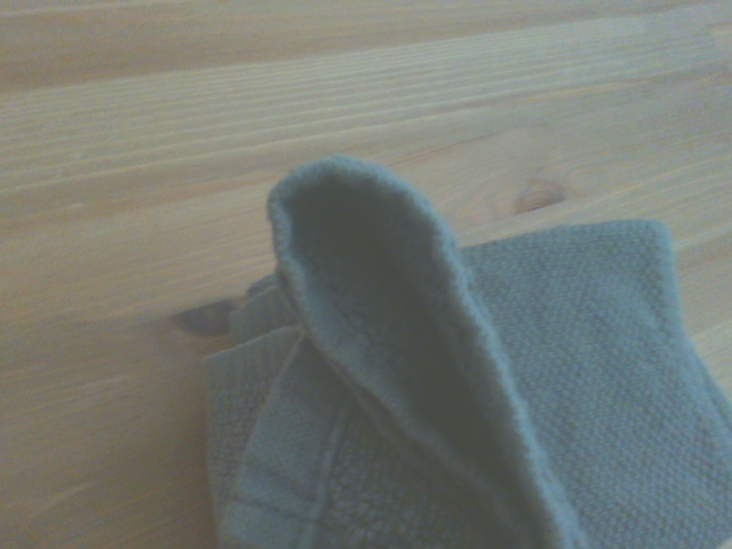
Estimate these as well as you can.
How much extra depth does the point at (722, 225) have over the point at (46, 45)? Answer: 12.7 cm
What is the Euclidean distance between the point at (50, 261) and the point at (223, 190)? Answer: 7.5 cm
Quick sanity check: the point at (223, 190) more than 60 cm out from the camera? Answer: no
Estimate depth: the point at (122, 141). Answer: 28.8 cm
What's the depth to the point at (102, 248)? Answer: 27.1 cm
